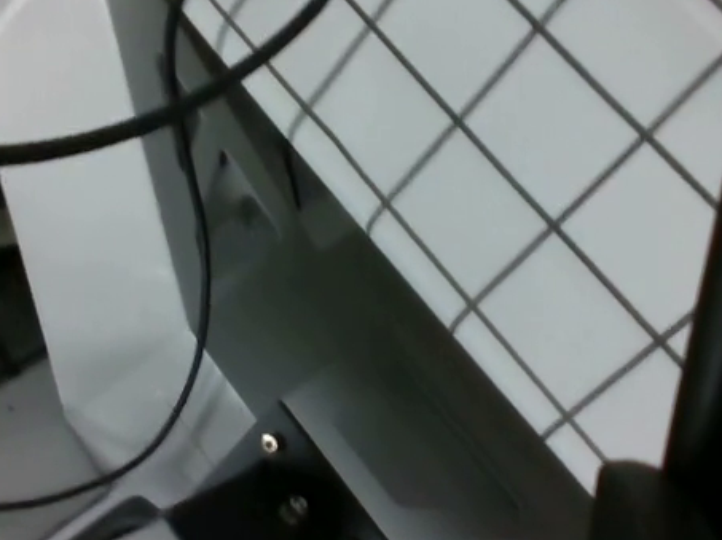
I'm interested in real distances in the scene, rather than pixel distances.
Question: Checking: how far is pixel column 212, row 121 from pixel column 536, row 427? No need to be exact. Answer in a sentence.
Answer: It comes to 24 cm.

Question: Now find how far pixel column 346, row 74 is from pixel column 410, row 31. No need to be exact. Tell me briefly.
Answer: 3 cm

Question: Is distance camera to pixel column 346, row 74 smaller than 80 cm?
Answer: yes

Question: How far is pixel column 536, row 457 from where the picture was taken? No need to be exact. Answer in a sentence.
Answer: Its depth is about 54 cm.

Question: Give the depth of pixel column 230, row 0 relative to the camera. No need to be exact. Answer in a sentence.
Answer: Pixel column 230, row 0 sits about 36 cm away.

